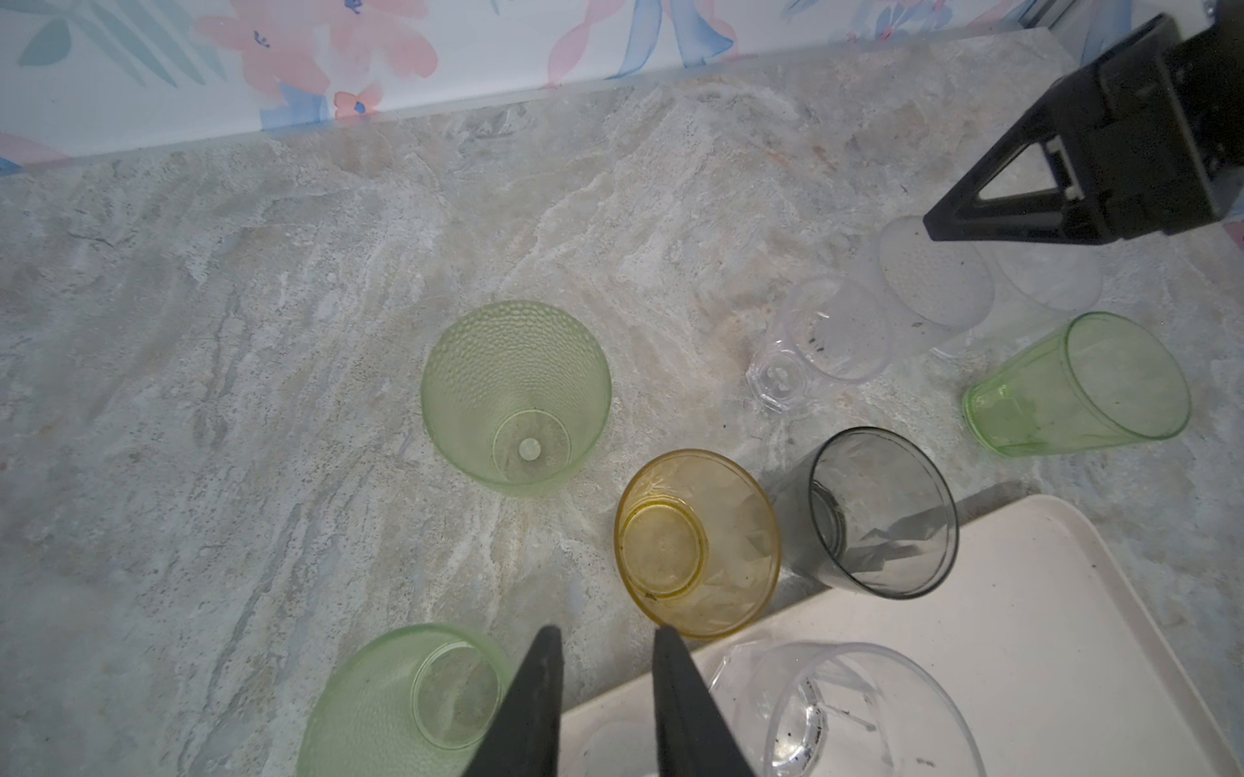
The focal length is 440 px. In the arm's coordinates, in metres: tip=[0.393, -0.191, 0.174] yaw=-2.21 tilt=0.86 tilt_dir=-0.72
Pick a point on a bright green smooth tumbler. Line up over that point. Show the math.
Bright green smooth tumbler: pixel (1082, 406)
Where the gripper would land: (581, 615)
Error right in the picture ≈ 0.266 m
Error up in the picture ≈ 0.094 m
Picture right, in the arm's axes = (cos(yaw), sin(yaw)) = (cos(-2.21), sin(-2.21)) = (-0.597, -0.803)
Picture up, in the arm's axes = (-sin(yaw), cos(yaw)) = (0.803, -0.597)
Move = error right × picture right + error up × picture up = 0.266 × (-0.597, -0.803) + 0.094 × (0.803, -0.597) = (-0.083, -0.270) m
Target = tip + move = (0.393, -0.191) + (-0.083, -0.270) = (0.310, -0.461) m
Distance to move = √((-0.083)² + (-0.270)²) = 0.282 m
Lined up already (within 0.02 m)? 0.282 ≥ 0.02, so no
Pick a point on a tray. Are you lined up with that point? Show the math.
Tray: pixel (1034, 635)
Where the gripper would land: (581, 615)
Error right in the picture ≈ 0.278 m
Error up in the picture ≈ -0.015 m
Picture right, in the arm's axes = (cos(yaw), sin(yaw)) = (cos(-2.21), sin(-2.21)) = (-0.597, -0.803)
Picture up, in the arm's axes = (-sin(yaw), cos(yaw)) = (0.803, -0.597)
Move = error right × picture right + error up × picture up = 0.278 × (-0.597, -0.803) + (-0.015) × (0.803, -0.597) = (-0.178, -0.214) m
Target = tip + move = (0.393, -0.191) + (-0.178, -0.214) = (0.215, -0.405) m
Distance to move = √((-0.178)² + (-0.214)²) = 0.278 m
Lined up (within 0.02 m)? 0.278 ≥ 0.02, so no
